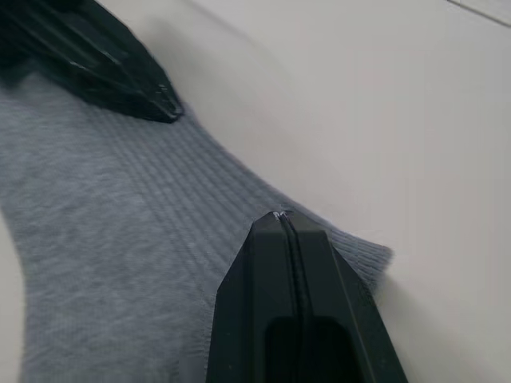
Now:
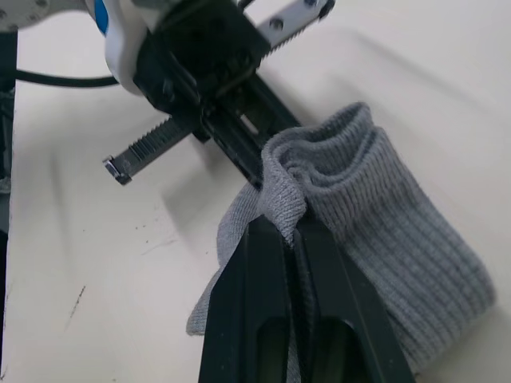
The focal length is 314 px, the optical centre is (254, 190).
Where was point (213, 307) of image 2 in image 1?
on the gripper
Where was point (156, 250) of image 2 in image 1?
out of view
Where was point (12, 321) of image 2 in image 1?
out of view
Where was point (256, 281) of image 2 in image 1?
on the gripper
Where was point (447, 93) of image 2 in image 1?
[295, 53]
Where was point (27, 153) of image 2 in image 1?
out of view
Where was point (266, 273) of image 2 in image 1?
on the gripper
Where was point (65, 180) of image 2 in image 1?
out of view
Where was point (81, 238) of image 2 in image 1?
out of view
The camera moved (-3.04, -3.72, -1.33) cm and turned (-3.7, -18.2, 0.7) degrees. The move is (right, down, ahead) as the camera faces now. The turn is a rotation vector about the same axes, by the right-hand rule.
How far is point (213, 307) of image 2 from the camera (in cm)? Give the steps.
Same point in image 1: it moves with the camera, so can't triangulate
Depth by eye ≈ 6.5 cm
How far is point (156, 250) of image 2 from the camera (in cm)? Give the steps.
Same point in image 1: out of view, so can't triangulate
Depth by eye ≈ 17.5 cm
